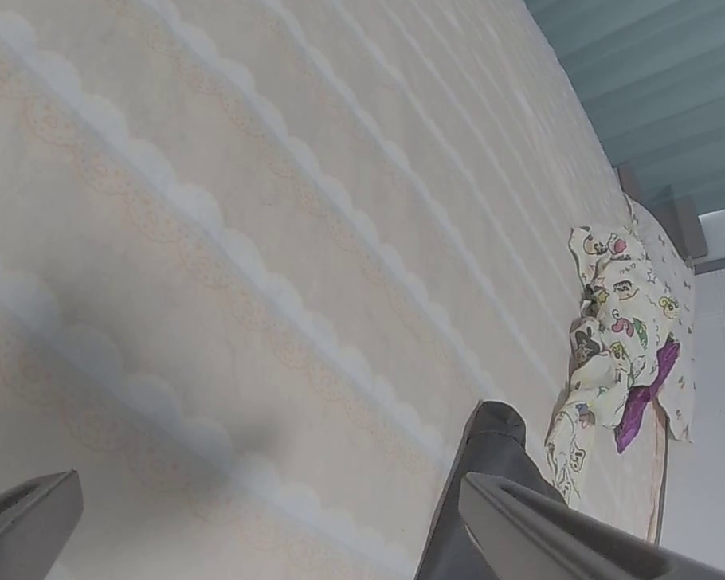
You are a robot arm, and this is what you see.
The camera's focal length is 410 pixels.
Give me the depth of the spot at (448,511).
[A] 49.8 cm
[B] 25.3 cm
[C] 35.5 cm
B
When you look at this photo, can you tell me which of the two, the spot at (603,221) or the spot at (515,393), is positioned farther away from the camera that took it?
[A] the spot at (515,393)
[B] the spot at (603,221)
B
depth of the spot at (52,173)
[A] 12.1 cm
[B] 6.0 cm
A
camera to the spot at (101,541) distance pls
[A] 17.2 cm
[B] 11.2 cm
B
Work out how far the spot at (287,398) is from the camera's viewpoint.
[A] 18.3 cm
[B] 37.5 cm
[C] 4.4 cm
[D] 8.9 cm
A
Need depth of the spot at (366,11) from the camera.
[A] 31.4 cm
[B] 8.8 cm
[C] 16.6 cm
A
How far do you reckon the spot at (603,221) is from the spot at (287,398)?
[A] 298.4 cm
[B] 165.7 cm
[C] 92.0 cm
C
